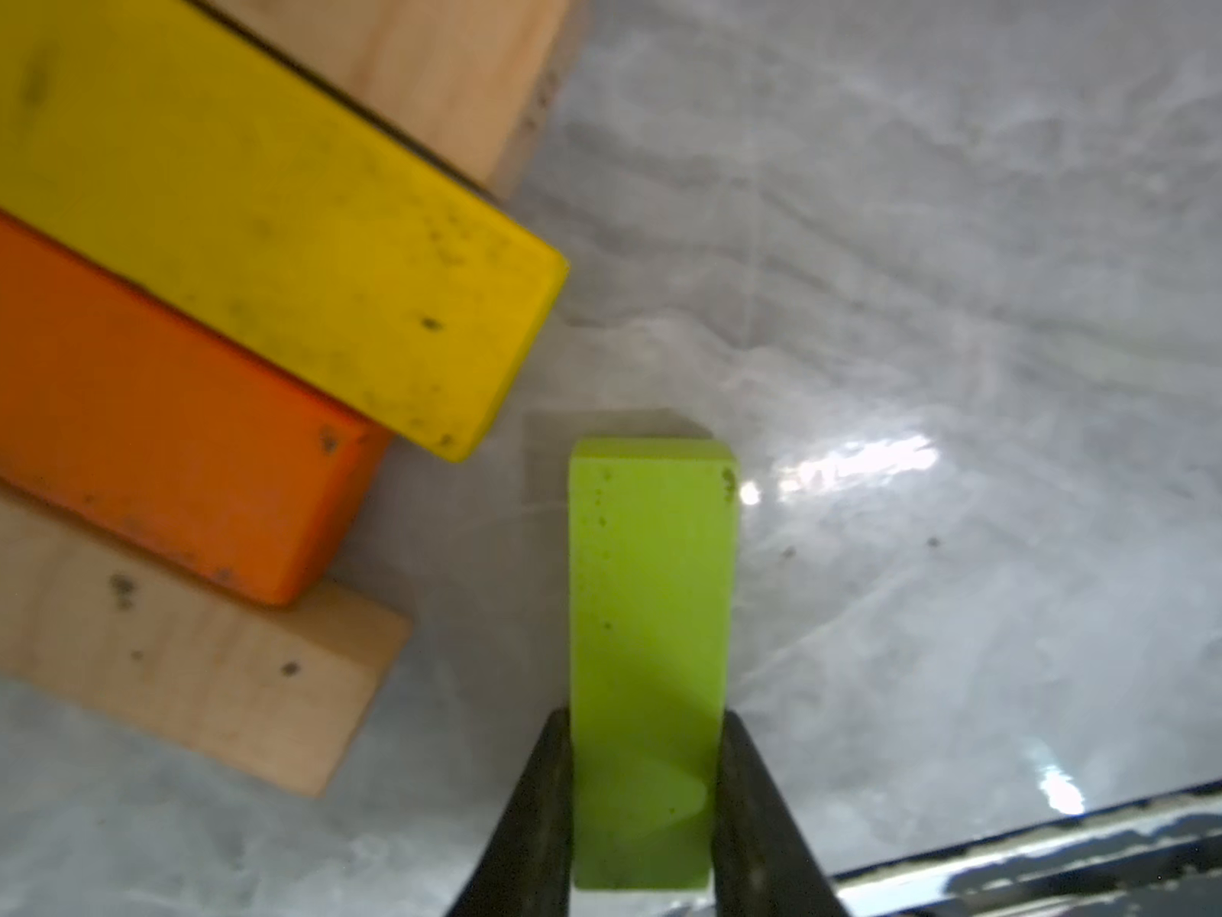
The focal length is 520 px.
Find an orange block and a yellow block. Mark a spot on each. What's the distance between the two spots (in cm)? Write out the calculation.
Orange block: at (71, 387), depth ≈ 6.3 cm
Yellow block: at (111, 116), depth ≈ 5.6 cm
Gap in the image plane ≈ 3.0 cm
Depth gap = 6.3 − 5.6 = 0.7 cm
Total distance = √(gap in the image plane² + depth gap²) = √(3.0² + 0.7²) = 3.1 cm
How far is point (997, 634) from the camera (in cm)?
9.9
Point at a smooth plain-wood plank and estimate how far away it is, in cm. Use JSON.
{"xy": [457, 68], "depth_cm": 5.8}
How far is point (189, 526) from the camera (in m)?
0.069
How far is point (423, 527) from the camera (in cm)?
8.6
